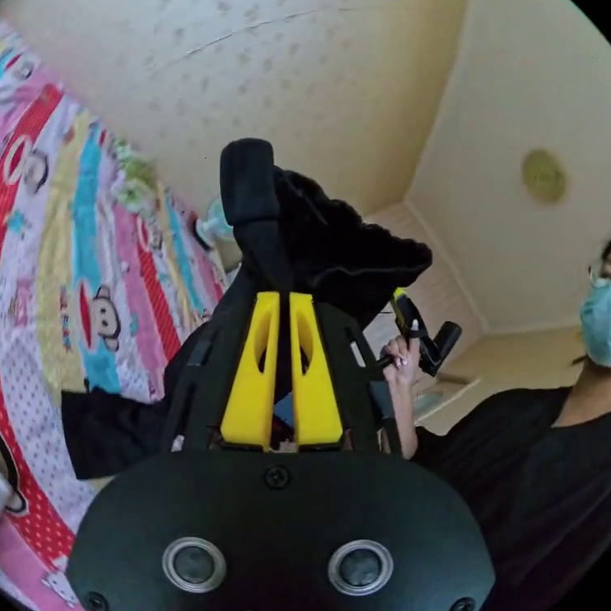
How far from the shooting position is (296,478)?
48mm

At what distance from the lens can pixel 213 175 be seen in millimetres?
1514

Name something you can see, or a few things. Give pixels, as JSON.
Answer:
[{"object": "bedsheet", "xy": [15, 240]}]

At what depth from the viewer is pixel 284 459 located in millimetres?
52

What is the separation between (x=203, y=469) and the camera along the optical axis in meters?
0.05

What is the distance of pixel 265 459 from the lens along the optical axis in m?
0.05

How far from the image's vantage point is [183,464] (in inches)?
1.80

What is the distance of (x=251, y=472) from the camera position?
48 millimetres

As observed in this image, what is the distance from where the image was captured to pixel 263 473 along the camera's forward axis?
0.05 m
